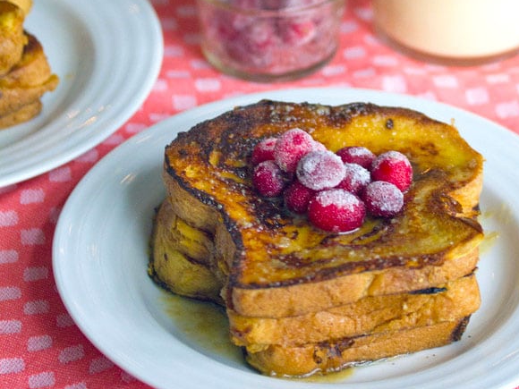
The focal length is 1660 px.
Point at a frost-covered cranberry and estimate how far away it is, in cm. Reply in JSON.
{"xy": [336, 211], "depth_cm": 57.7}
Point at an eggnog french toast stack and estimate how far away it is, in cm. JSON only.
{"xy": [319, 238], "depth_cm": 58.1}
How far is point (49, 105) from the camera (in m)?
0.714
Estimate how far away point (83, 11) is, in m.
0.762
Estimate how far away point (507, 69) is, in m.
0.748
